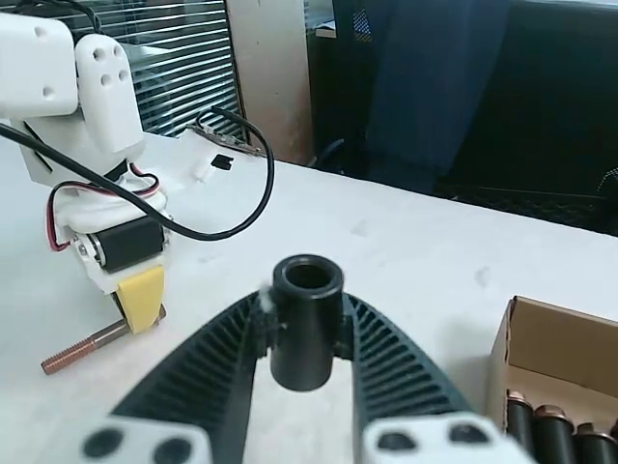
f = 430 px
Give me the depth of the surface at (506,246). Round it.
About 39 cm
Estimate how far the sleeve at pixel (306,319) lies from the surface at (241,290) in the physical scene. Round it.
About 21 cm
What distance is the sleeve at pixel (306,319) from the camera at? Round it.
About 12 cm
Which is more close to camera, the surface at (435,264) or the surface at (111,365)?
The surface at (111,365)
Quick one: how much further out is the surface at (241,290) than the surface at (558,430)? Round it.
About 11 cm
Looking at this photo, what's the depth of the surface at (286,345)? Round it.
About 12 cm
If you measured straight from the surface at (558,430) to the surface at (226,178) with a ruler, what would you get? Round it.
About 38 cm
